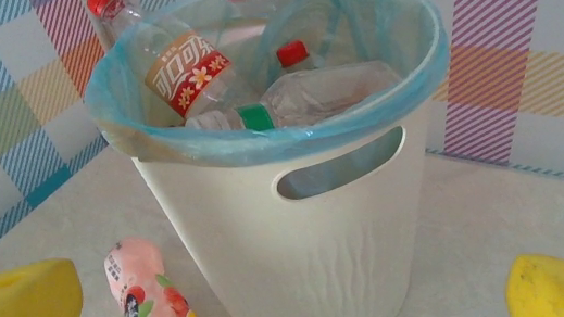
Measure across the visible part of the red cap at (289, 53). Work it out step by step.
True size ≈ 2.9 cm
Edges: (279, 59), (305, 47)
Size in pixels = √((305 − 279)² + (59 − 47)²) = 29 px
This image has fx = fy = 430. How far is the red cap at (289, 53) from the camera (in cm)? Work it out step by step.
Distance from the camera = focal length × true size / size in pixels = 430 × 2.9 / 29 = 43.0 cm
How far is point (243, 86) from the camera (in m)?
0.349
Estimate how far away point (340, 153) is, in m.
0.240
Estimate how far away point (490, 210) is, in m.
0.527
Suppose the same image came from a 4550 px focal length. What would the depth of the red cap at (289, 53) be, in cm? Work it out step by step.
Distance from the camera = focal length × true size / size in pixels = 4550 × 2.9 / 29 = 455.0 cm
